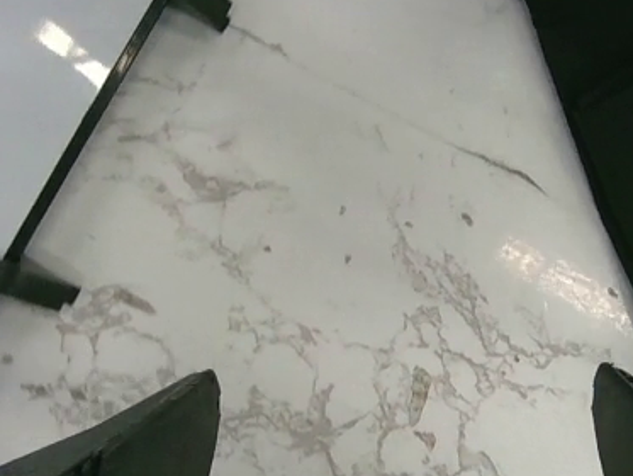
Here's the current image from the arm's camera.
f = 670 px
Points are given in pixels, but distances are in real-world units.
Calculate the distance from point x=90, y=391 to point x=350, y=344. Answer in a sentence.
The distance is about 4.7 inches.

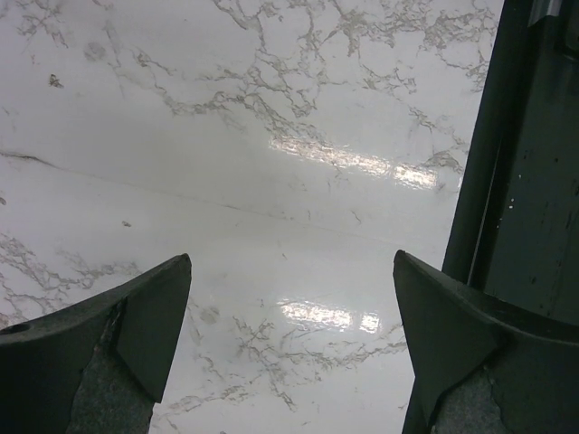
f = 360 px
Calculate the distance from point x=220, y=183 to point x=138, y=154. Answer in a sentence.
The distance is about 2.3 inches.

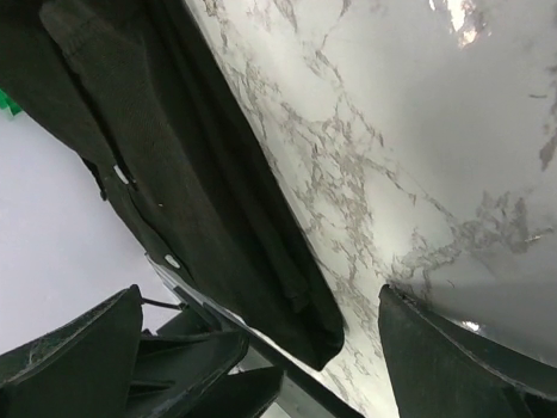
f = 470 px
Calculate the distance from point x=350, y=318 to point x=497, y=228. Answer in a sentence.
The distance is about 4.3 inches.

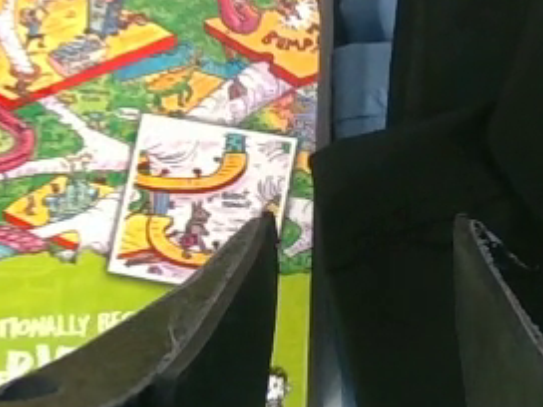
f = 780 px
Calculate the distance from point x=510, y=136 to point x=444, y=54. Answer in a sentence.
The distance is about 1.2 inches.

